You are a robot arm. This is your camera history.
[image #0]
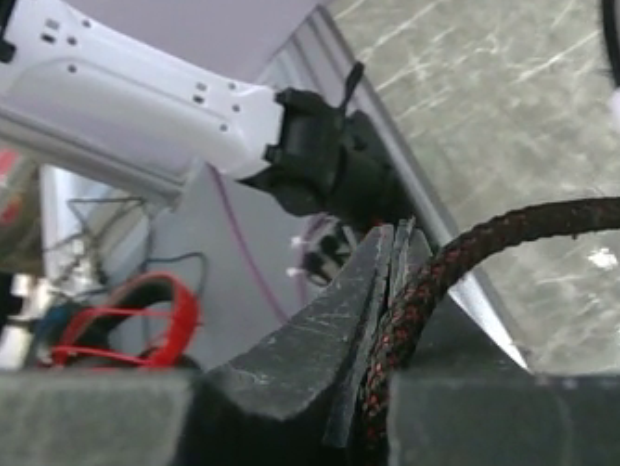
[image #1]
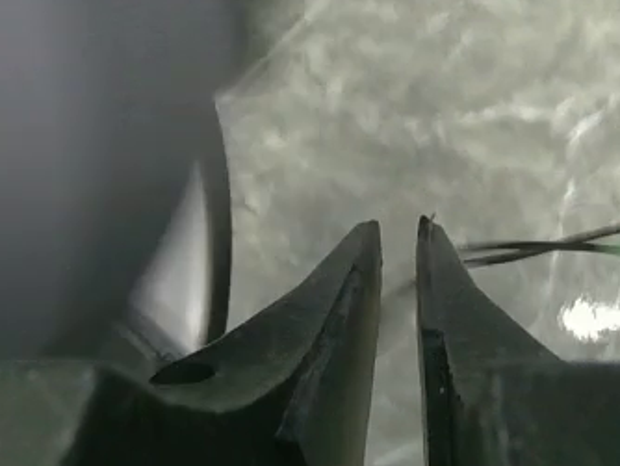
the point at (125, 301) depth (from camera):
23.3 centimeters
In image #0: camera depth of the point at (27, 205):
146.3 centimeters
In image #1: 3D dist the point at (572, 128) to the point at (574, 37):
5.1 centimeters
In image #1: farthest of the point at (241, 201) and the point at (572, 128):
the point at (241, 201)
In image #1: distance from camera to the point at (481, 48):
38.4 centimeters
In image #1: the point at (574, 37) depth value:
34.6 centimeters
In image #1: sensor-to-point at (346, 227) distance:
40.8 centimeters
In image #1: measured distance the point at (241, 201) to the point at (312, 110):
7.3 centimeters
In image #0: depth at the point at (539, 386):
3.3 centimeters
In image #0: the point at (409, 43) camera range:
71.7 centimeters
